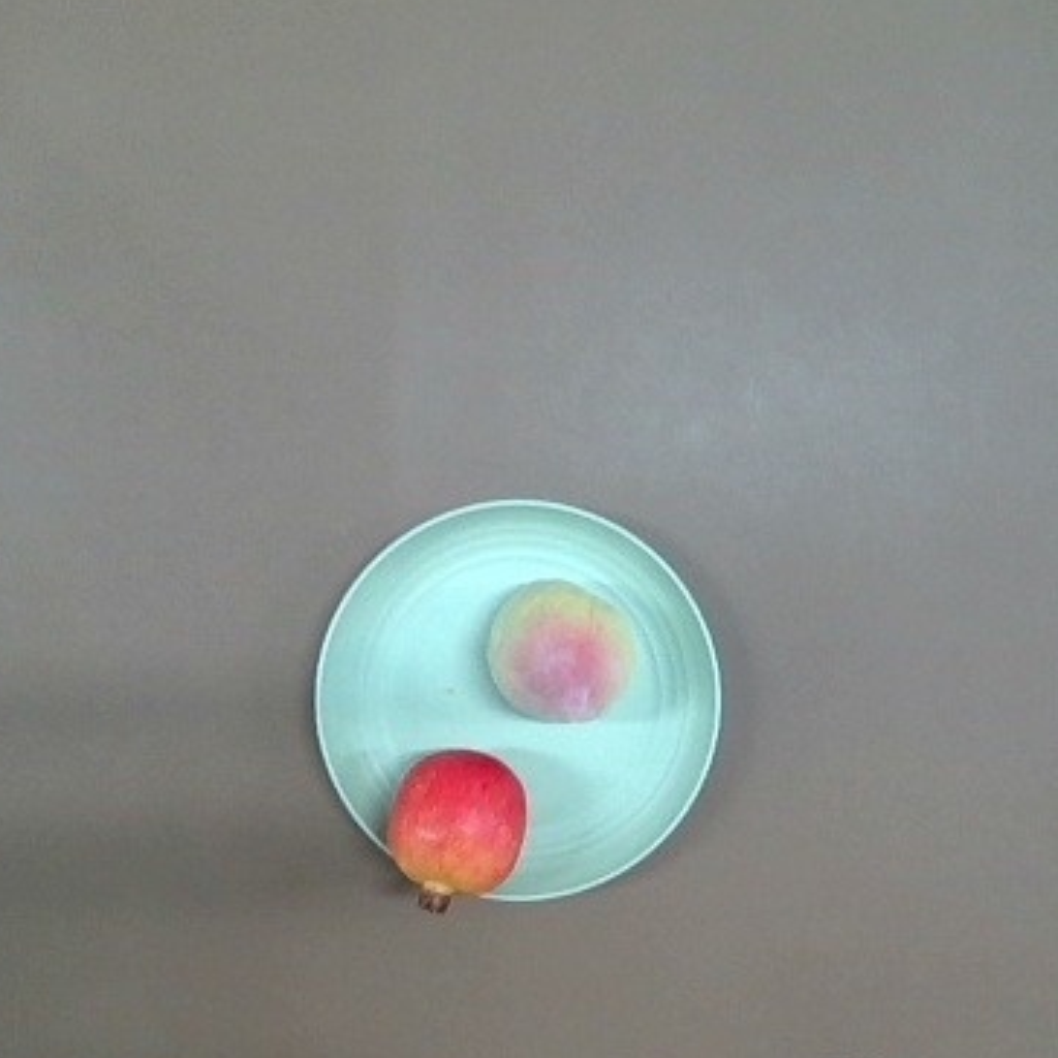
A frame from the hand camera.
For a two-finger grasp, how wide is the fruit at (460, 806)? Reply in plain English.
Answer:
Just about 8cm.
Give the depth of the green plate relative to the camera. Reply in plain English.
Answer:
Roughly 64cm from the viewpoint.
